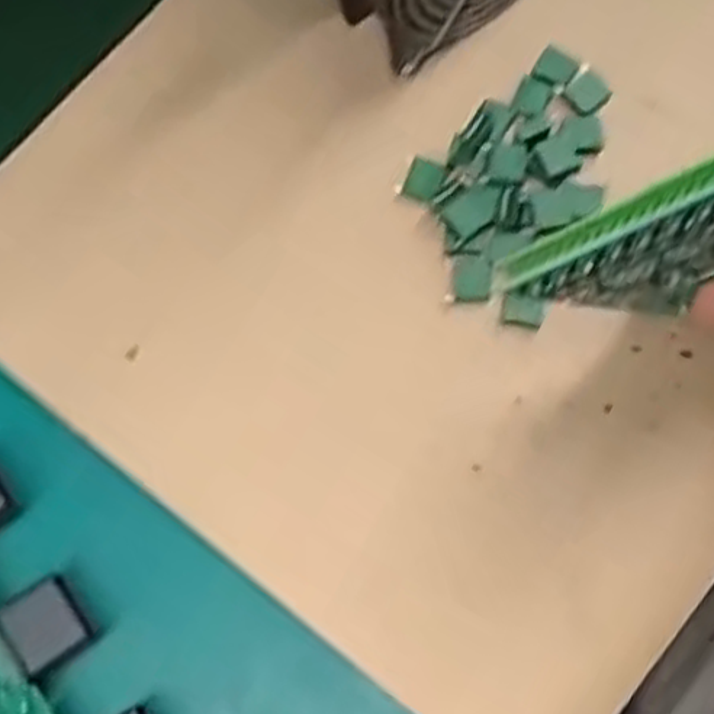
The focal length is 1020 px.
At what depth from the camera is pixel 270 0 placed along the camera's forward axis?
43.2cm

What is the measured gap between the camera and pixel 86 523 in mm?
423

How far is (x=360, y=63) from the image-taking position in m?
0.466

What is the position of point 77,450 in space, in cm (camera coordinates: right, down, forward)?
(-11.2, 3.9, 43.2)

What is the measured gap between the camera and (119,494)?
426 mm

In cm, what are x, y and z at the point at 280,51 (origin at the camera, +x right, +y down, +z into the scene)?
(-3.1, -13.1, 45.2)

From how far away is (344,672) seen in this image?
40.2 cm

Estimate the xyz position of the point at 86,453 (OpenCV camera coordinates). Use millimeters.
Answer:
(-109, 40, 432)

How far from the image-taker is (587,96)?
0.451 m

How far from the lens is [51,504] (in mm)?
425

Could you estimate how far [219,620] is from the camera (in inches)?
16.13

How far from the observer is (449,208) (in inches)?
17.22
